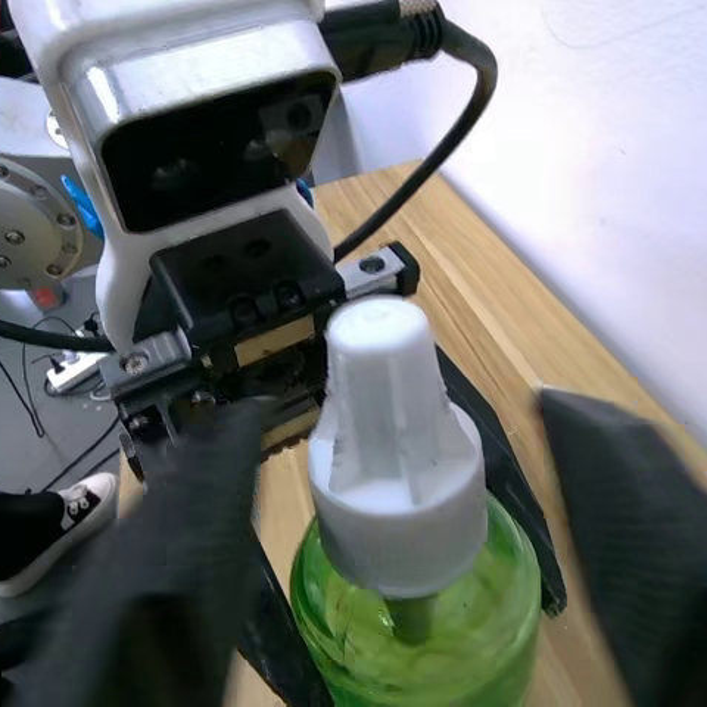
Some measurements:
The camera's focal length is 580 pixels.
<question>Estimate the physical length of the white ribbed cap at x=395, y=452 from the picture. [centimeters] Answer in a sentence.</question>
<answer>The longest visible dimension of the white ribbed cap at x=395, y=452 is 4.7 cm.</answer>
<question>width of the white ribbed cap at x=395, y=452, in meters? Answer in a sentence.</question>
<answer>The width across the white ribbed cap at x=395, y=452 works out to 0.028 m.</answer>
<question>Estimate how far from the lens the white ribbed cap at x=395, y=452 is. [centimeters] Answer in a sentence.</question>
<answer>The depth of the white ribbed cap at x=395, y=452 is 8.4 cm.</answer>
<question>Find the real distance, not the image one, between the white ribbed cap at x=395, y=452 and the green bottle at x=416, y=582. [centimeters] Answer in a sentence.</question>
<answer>The white ribbed cap at x=395, y=452 and the green bottle at x=416, y=582 sit about 2.3 cm from each other.</answer>
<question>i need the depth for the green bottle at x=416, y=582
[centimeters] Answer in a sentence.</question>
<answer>The distance between the lens and the green bottle at x=416, y=582 is 9.1 cm.</answer>
